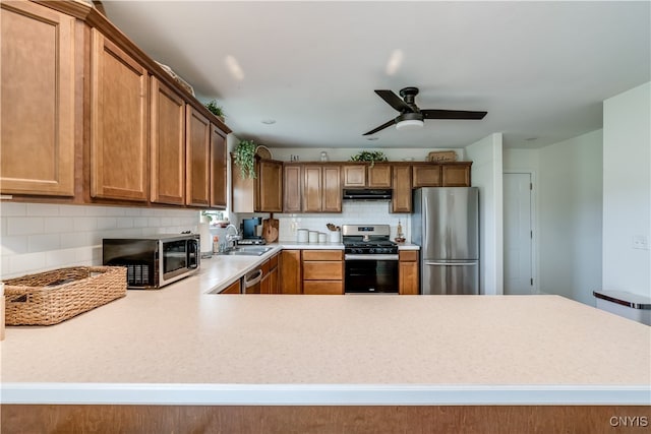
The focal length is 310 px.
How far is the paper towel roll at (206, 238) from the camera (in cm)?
283.8
